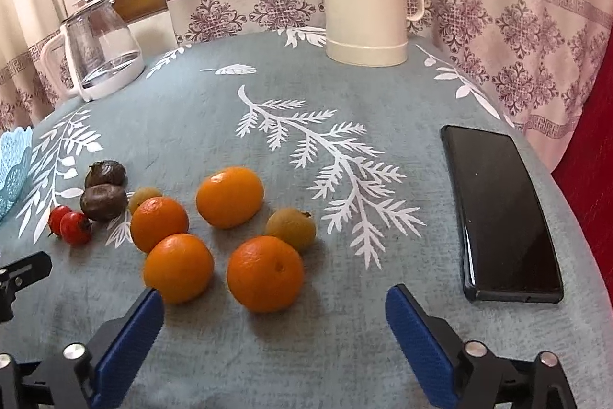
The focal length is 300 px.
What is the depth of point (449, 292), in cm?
13.8
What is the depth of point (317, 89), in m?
0.313
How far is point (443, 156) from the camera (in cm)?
21.3
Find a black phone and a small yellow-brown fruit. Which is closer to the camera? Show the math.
Black phone: at (510, 259), depth: about 13.3 cm
Small yellow-brown fruit: at (291, 226), depth: about 16.3 cm
Depths: 13.3 < 16.3
Answer: black phone
